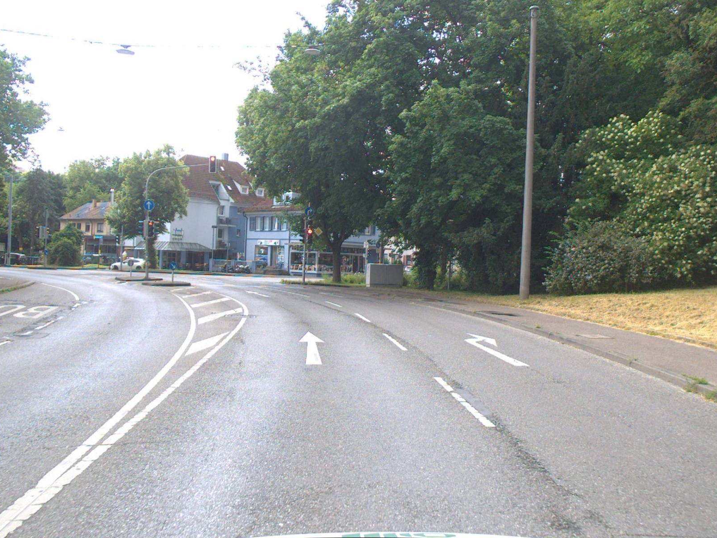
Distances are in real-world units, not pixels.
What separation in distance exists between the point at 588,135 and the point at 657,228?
13.9ft

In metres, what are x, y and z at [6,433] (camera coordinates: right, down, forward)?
(-3.06, 1.36, 6.30)

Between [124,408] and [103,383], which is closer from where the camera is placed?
[124,408]

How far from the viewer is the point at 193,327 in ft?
53.7

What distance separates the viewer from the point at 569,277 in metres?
25.6

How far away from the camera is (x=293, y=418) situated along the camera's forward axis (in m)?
7.03

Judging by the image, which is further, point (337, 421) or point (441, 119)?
point (441, 119)

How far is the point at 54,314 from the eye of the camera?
19055 millimetres

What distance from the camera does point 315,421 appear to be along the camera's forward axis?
7.04m

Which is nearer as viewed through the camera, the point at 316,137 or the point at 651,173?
the point at 651,173

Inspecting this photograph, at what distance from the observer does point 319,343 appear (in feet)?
44.0

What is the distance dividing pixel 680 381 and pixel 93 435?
727 cm

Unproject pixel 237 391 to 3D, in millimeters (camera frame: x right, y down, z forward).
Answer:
(-1424, 1368, 8518)

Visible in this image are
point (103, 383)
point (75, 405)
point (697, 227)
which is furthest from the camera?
point (697, 227)

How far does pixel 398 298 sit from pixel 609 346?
16759mm

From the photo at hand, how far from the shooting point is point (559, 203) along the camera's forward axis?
31.2m

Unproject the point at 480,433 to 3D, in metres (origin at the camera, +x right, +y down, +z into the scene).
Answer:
(1.11, 1.43, 6.60)

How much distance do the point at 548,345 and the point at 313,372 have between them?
220 inches

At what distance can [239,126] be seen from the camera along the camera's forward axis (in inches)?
1618

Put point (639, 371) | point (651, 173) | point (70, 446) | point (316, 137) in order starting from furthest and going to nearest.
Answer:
point (316, 137) → point (651, 173) → point (639, 371) → point (70, 446)

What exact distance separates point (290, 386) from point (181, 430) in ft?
7.98

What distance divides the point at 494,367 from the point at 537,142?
19.0 meters

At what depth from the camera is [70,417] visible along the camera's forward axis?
22.9 feet
